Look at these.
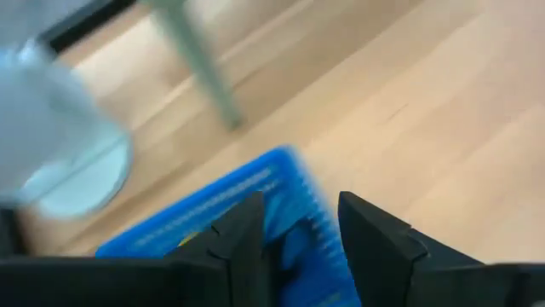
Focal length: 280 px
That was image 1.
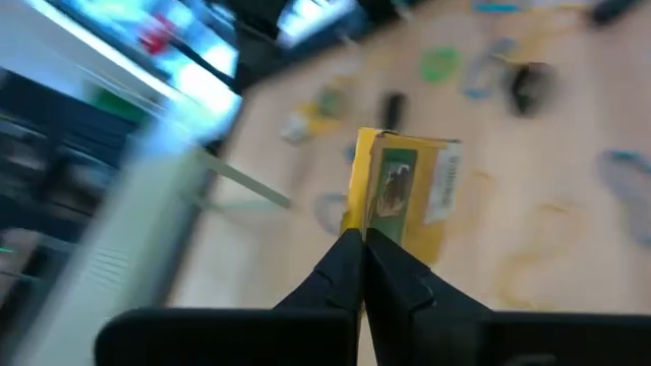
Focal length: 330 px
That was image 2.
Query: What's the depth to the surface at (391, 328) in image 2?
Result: 0.071 m.
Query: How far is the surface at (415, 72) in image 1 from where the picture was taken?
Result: 0.259 m.
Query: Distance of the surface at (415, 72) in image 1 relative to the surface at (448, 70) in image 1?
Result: 0.029 m.
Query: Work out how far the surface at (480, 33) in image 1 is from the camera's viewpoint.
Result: 0.263 m.
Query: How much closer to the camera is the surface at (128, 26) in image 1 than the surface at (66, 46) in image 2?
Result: 3.138 m.
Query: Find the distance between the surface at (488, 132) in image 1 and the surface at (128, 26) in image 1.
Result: 0.398 m.
